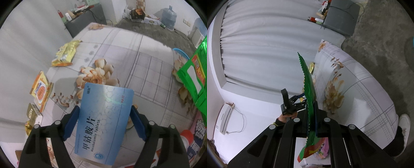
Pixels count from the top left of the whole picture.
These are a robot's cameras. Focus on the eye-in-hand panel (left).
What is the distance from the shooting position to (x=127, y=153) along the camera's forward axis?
10.8 cm

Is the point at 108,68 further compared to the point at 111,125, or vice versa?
the point at 108,68

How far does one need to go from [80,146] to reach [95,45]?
23.8 centimetres

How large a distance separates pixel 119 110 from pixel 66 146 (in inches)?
6.53

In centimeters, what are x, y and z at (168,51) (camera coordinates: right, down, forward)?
(17.3, -9.4, 14.6)

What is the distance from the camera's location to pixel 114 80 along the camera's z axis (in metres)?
0.161

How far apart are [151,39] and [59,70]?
29.0 centimetres

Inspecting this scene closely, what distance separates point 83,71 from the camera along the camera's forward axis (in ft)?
0.614

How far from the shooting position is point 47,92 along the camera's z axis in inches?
7.11

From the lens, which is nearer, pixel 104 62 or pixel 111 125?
pixel 111 125

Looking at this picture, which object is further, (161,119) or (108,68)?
(108,68)

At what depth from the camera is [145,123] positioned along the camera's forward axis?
0.233 ft

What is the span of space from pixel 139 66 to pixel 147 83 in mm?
40

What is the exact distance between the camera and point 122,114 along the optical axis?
9.2cm

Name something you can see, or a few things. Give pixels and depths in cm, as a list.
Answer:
- worktop [129,54]: 17.0 cm
- crinkled yellow wrapper [64,57]: 18.6 cm
- orange sachet [40,90]: 18.6 cm

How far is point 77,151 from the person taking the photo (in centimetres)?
9.1

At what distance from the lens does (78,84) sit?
17.9 centimetres

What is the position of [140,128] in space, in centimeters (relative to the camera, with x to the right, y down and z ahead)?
(4.0, 4.4, 7.2)
